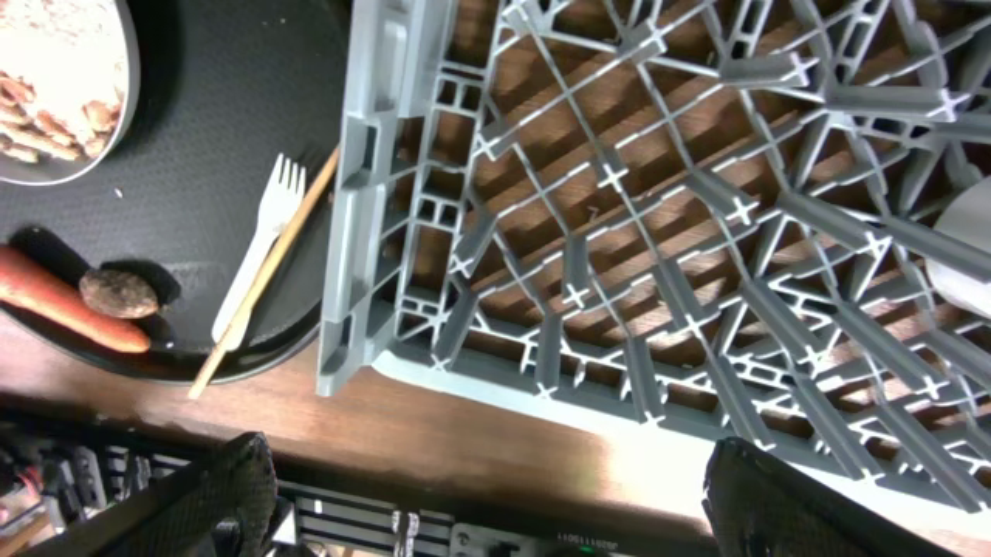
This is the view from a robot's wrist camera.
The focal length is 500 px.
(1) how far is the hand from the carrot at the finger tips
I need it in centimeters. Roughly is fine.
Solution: 42 cm
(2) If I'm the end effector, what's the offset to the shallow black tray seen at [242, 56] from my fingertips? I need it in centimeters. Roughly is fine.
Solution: 15 cm to the left, then 7 cm up, then 25 cm forward
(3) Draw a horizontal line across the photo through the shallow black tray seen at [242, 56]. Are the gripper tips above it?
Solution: no
